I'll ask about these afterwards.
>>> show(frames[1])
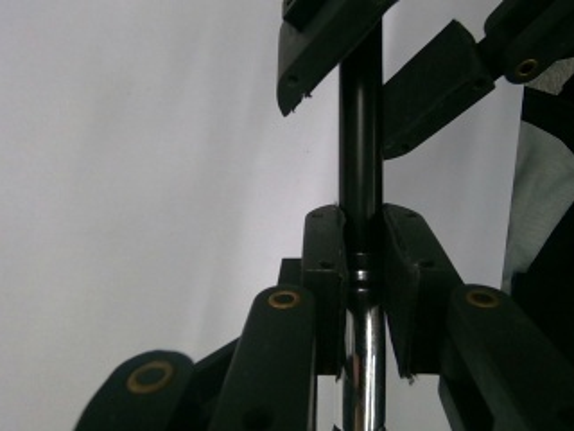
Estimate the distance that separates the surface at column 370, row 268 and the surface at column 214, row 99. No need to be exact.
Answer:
around 6 inches
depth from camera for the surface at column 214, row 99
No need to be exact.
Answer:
around 8 inches
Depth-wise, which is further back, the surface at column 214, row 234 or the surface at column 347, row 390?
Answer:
the surface at column 214, row 234
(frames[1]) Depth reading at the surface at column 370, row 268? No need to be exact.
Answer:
around 4 inches
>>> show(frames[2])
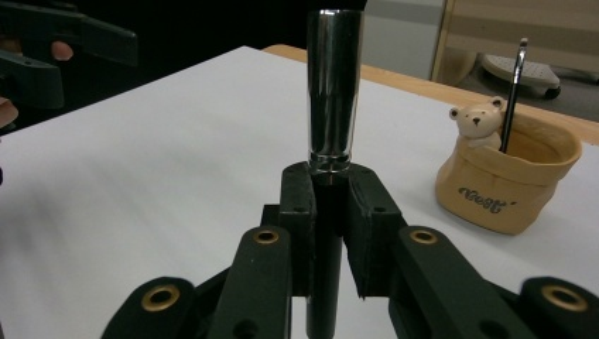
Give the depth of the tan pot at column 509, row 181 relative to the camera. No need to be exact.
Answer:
around 9 inches
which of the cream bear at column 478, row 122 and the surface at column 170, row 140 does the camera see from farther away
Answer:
the surface at column 170, row 140
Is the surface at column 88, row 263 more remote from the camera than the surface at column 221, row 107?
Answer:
no
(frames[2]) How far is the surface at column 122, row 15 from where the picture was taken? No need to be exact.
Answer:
around 40 inches
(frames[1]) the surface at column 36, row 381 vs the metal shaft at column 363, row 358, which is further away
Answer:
the surface at column 36, row 381
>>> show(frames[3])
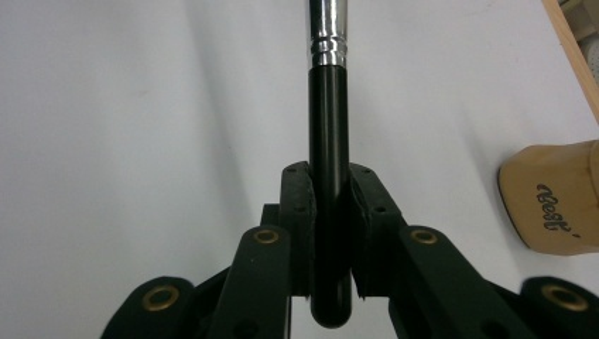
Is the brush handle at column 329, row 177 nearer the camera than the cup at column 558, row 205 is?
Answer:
yes
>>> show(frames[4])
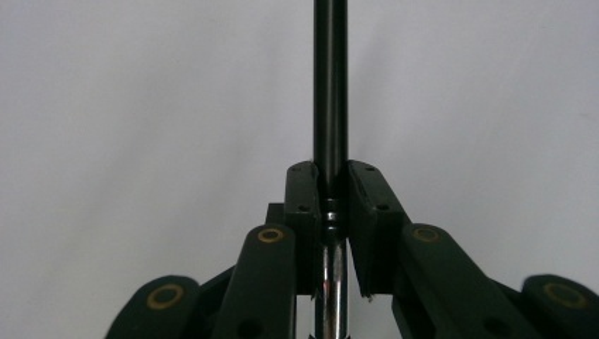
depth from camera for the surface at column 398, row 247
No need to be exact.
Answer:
around 3 inches
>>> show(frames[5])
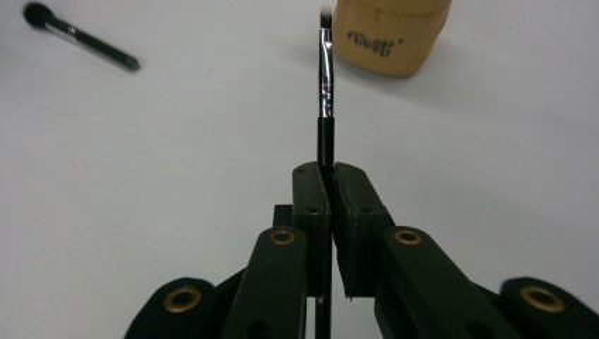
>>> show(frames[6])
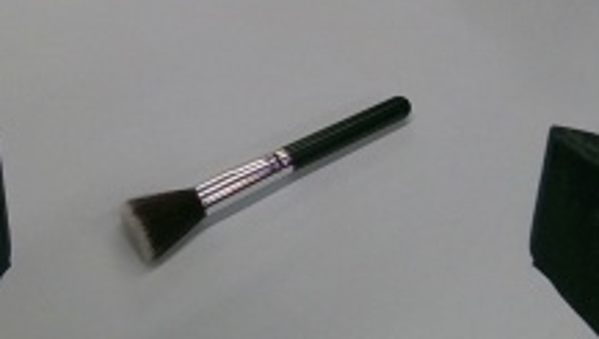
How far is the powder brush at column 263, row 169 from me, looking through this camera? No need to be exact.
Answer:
around 10 inches
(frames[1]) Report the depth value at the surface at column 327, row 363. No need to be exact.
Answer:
around 3 inches
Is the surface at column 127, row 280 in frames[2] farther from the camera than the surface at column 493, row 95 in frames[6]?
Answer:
no
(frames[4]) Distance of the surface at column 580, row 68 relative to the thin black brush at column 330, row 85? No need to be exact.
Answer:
around 6 inches
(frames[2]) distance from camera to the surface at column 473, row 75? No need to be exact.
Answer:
around 69 inches
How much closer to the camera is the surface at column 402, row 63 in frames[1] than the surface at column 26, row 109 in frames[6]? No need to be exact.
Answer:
3 inches
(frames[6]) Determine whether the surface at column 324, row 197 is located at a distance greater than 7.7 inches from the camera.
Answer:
yes
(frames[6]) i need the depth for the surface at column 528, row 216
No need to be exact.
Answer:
around 11 inches
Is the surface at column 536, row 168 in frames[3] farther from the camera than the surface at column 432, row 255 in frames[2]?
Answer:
yes
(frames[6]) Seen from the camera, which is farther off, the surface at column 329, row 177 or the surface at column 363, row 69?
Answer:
the surface at column 363, row 69
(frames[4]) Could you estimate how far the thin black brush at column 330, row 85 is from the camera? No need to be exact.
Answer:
around 3 inches
